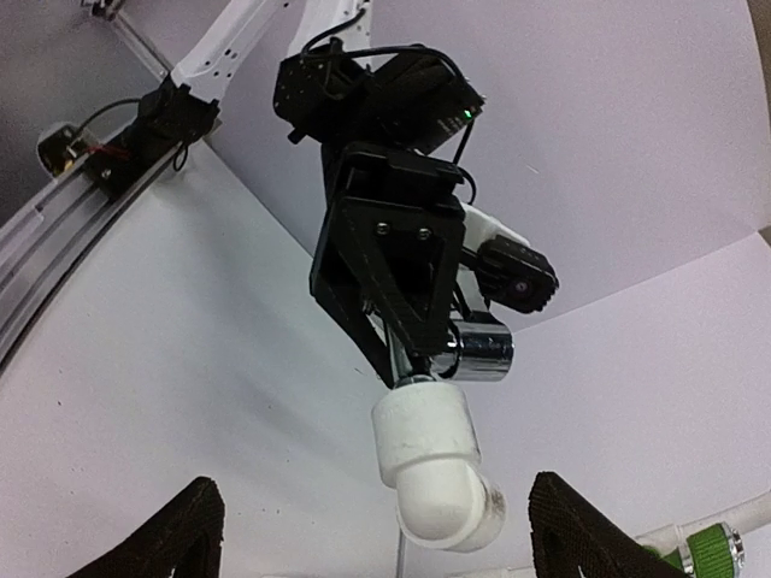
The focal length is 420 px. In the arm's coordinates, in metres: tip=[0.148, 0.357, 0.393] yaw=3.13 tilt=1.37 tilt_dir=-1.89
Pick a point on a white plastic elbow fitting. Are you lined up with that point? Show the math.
White plastic elbow fitting: pixel (451, 511)
Going straight down, the gripper lands at: (31, 504)
Gap right in the image ≈ 0.033 m
Gap up in the image ≈ 0.001 m
Image right, in the arm's axes = (cos(yaw), sin(yaw)) = (cos(3.13), sin(3.13)) = (-1.000, 0.012)
Image up, in the arm's axes = (-sin(yaw), cos(yaw)) = (-0.012, -1.000)
Move = gap right × image right + gap up × image up = 0.033 × (-1.000, 0.012) + 0.001 × (-0.012, -1.000) = (-0.033, -0.001) m
New position = tip + move = (0.148, 0.357) + (-0.033, -0.001) = (0.115, 0.356) m
Distance to move = √((-0.033)² + (-0.001)²) = 0.033 m
Lined up (within 0.02 m)? 0.033 ≥ 0.02, so no
